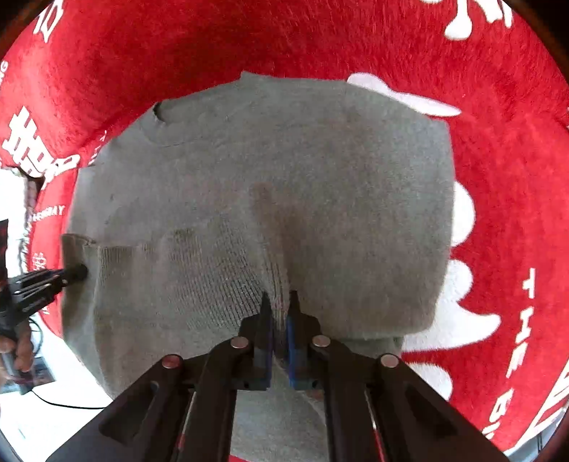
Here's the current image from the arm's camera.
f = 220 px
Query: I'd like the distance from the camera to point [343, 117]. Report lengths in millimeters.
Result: About 161 mm.
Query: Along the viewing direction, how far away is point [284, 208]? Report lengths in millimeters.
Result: About 151 mm.
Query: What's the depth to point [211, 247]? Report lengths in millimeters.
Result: About 155 mm.
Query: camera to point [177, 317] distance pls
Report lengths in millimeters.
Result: About 150 mm.
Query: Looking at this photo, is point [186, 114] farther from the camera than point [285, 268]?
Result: Yes.
